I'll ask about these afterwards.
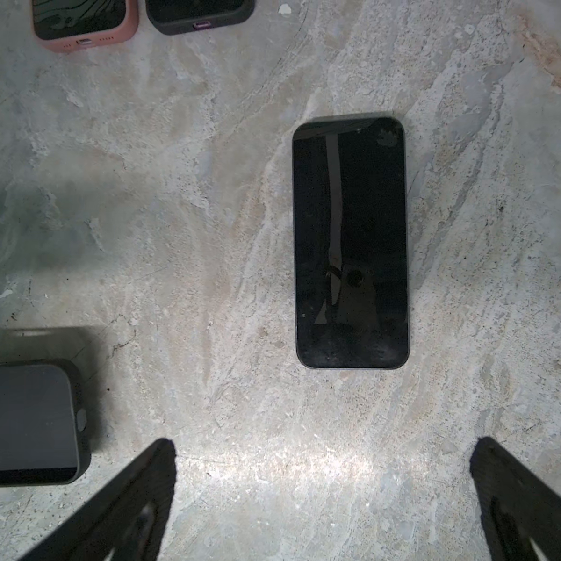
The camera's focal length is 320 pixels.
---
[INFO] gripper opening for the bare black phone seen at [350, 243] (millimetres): 70
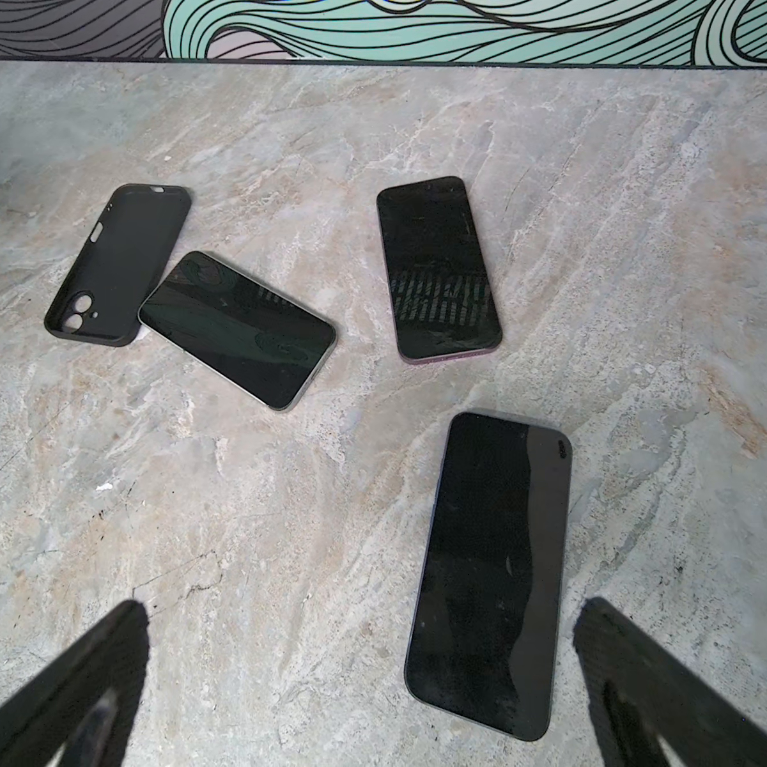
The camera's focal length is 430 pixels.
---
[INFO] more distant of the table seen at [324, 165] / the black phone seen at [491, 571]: table
